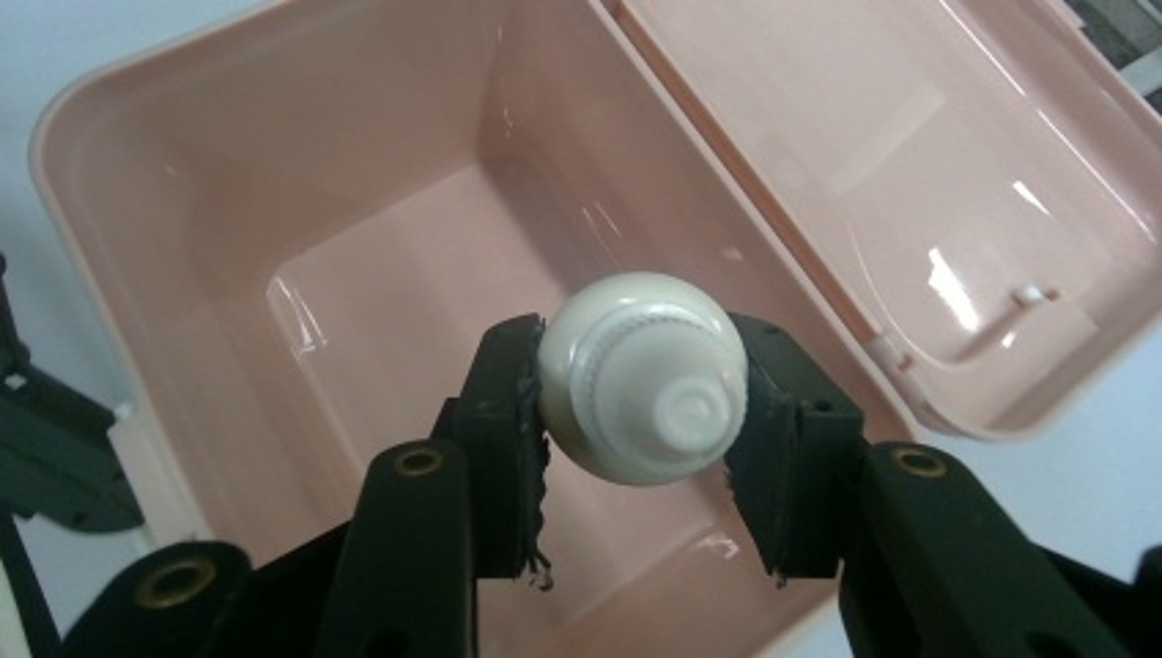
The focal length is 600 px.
Query: Which horizontal direction in the frame leads the lid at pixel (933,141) to the white round-capped plastic bottle?
Result: left
Query: The white round-capped plastic bottle narrower than 2 in? True or false?
Result: true
Query: depth relative to the camera, the lid vs the white round-capped plastic bottle: farther or closer?
Result: farther
Query: The lid stays where it is. Does the white round-capped plastic bottle need to move up or down in the image to get there?
Result: up
